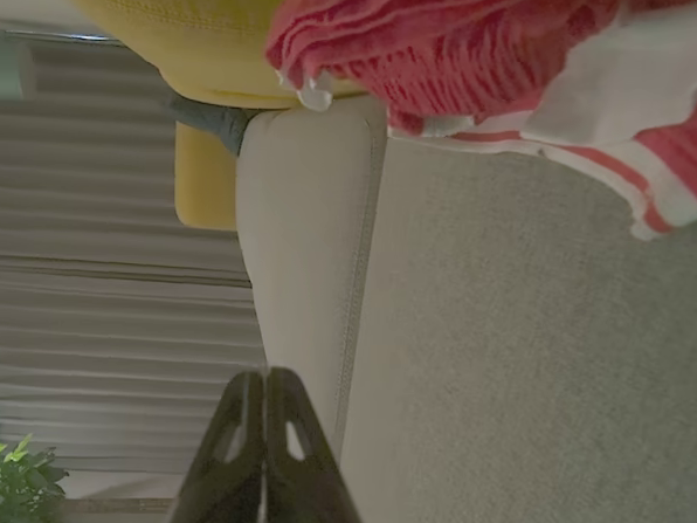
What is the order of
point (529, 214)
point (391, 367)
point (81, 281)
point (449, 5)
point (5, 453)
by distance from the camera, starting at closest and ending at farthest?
point (449, 5) → point (529, 214) → point (391, 367) → point (5, 453) → point (81, 281)

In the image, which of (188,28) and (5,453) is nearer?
(188,28)

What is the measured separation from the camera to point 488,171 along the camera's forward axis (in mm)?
256

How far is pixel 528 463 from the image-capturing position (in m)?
0.206

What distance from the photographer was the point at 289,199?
0.998 m

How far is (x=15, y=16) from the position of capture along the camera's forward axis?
2.775m

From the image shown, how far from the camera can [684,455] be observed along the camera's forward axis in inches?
5.95

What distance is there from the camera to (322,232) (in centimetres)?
71.9

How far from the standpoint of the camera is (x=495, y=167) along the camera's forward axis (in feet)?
0.821

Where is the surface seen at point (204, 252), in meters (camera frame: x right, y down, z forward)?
(-0.976, -0.068, 3.859)

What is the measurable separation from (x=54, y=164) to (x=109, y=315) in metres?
1.045

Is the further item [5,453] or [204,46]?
[5,453]

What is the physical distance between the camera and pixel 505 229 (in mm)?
237

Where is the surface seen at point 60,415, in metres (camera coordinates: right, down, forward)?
(-2.121, 1.125, 3.904)

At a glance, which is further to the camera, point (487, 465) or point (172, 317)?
point (172, 317)

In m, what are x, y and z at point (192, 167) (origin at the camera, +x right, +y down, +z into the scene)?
(-0.759, -0.455, 2.809)

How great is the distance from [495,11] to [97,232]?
393.6 centimetres

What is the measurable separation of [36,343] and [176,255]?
118.4 centimetres

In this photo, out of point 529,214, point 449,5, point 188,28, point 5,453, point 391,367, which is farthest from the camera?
point 5,453

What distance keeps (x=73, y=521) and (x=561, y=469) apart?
4.102 m

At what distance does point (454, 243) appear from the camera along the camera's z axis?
10.90 inches

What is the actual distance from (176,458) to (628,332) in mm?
4424

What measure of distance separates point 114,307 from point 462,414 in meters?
3.921
